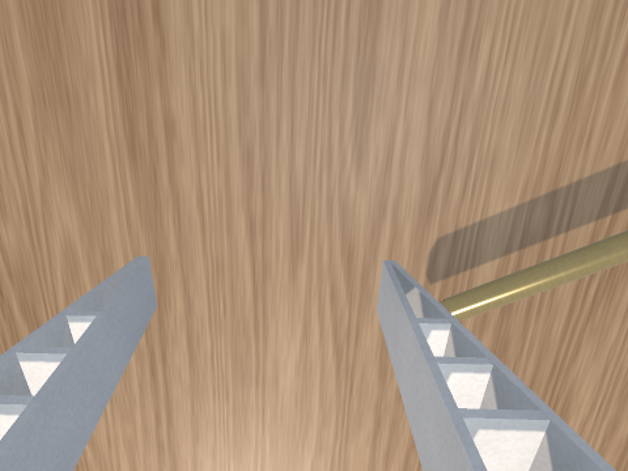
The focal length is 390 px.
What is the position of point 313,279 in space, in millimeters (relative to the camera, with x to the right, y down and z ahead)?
(-1, 19, 166)

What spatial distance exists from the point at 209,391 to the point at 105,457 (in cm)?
7.9

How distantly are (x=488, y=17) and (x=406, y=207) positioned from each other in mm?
68

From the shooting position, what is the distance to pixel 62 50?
13.7 cm

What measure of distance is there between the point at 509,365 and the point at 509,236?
0.060 m

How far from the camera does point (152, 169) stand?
15.2cm

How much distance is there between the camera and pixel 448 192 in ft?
0.504

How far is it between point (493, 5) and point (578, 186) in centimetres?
7.1

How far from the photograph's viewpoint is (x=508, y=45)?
0.449ft

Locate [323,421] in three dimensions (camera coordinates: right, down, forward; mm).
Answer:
(4, 91, 192)

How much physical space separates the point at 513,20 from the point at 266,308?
13.9cm

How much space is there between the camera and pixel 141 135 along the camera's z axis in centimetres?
14.7

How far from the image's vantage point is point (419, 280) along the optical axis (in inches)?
6.53

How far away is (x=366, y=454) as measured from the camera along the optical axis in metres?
0.198

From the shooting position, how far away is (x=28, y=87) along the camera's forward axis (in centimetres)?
14.1

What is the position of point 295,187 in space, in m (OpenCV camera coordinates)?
(-0.008, -0.019, 0.154)

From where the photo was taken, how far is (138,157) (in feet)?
0.492
